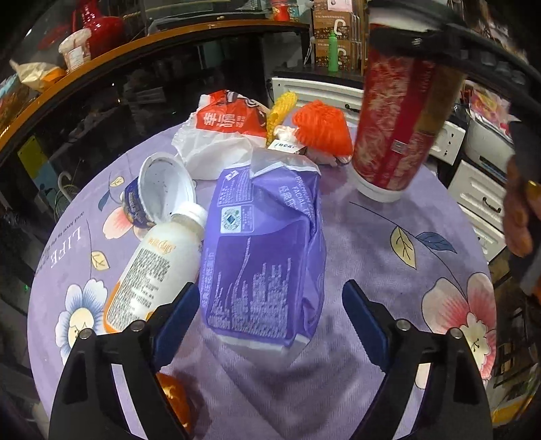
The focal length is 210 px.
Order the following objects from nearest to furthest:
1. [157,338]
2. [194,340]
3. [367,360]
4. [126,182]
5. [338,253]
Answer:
[157,338] → [367,360] → [194,340] → [338,253] → [126,182]

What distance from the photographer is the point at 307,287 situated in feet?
0.413

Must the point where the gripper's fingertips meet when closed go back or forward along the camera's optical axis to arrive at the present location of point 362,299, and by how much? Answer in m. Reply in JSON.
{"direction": "back", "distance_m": 0.043}

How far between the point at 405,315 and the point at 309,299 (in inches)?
4.02

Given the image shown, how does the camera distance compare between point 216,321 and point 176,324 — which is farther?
point 216,321

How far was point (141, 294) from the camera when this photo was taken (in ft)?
0.401

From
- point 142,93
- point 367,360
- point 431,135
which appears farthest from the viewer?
point 142,93

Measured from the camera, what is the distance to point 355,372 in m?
0.123

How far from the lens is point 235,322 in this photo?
12.7cm

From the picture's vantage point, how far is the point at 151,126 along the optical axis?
5.370 feet

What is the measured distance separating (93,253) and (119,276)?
3.35 inches

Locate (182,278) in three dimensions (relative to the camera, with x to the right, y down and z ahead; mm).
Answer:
(-70, 41, 151)

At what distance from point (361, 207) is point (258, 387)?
0.212 metres

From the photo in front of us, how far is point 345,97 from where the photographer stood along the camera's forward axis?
612 millimetres

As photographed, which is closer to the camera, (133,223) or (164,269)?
(164,269)

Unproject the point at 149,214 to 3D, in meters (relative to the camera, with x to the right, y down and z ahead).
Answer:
(-0.116, -0.012, 0.174)

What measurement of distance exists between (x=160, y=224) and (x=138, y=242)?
9.7cm

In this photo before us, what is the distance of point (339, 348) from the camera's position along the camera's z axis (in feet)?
0.453

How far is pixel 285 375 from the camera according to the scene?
12.9 centimetres

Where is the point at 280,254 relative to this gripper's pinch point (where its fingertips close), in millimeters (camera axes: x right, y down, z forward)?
(6, -17, 1)

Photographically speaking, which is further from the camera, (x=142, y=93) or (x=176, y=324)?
(x=142, y=93)

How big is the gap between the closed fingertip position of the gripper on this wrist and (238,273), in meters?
0.026

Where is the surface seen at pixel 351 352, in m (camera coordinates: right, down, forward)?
(0.063, 0.099, 0.134)

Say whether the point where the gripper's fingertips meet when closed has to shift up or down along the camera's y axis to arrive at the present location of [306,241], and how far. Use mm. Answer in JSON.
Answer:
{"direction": "up", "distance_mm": 26}

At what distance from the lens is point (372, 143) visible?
0.453 ft

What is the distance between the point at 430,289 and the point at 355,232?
4.04 inches

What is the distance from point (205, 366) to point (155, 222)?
0.140 metres
